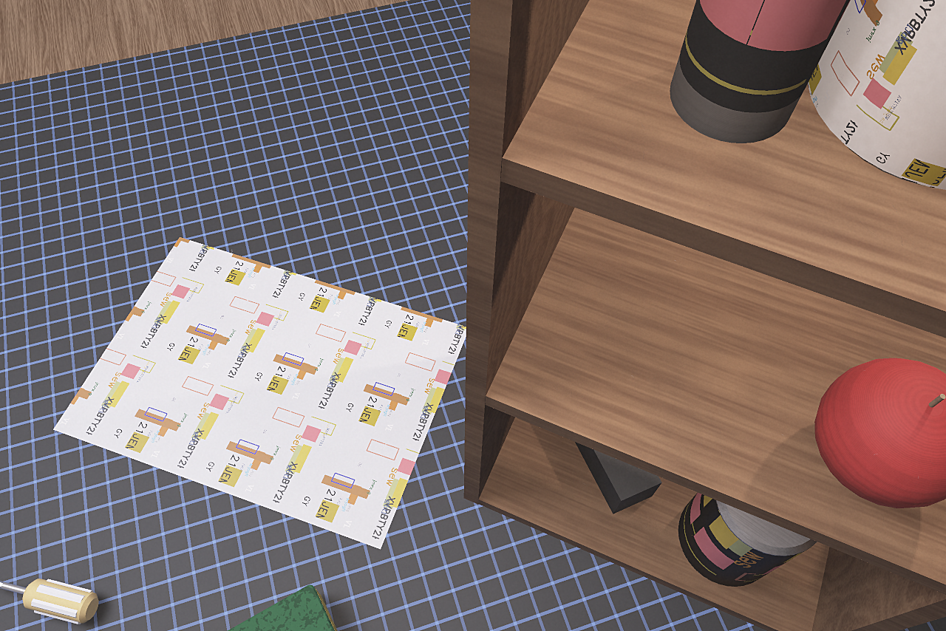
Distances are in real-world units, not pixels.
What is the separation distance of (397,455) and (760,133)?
1.477 ft

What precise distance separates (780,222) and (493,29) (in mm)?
113

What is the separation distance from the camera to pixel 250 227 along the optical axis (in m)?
0.764

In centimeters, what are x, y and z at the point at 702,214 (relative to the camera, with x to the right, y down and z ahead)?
(7.6, -3.3, 25.9)

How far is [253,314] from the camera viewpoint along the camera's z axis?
715 mm

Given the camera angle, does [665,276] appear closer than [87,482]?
Yes

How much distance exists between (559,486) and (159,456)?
33.0cm

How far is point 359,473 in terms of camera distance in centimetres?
64.2

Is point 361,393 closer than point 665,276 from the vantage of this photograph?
No

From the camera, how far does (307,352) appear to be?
69.7cm

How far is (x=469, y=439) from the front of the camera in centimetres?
51.4

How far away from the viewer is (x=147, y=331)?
2.313 ft

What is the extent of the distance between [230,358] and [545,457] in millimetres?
289

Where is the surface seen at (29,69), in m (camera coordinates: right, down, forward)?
(-1.013, -0.563, 1.789)

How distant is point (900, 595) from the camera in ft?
1.512

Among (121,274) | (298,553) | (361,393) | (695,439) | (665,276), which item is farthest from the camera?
(121,274)

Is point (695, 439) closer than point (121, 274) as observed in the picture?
Yes

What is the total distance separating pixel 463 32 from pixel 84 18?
139.0 cm

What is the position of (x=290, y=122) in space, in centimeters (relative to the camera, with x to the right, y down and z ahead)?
(-19.4, -20.5, 83.2)

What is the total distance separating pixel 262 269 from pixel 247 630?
0.329 metres

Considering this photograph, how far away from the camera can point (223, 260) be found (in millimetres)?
744

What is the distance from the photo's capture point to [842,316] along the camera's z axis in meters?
0.474

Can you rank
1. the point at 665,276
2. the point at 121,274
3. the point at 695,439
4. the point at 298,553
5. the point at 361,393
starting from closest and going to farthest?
the point at 695,439 → the point at 665,276 → the point at 298,553 → the point at 361,393 → the point at 121,274
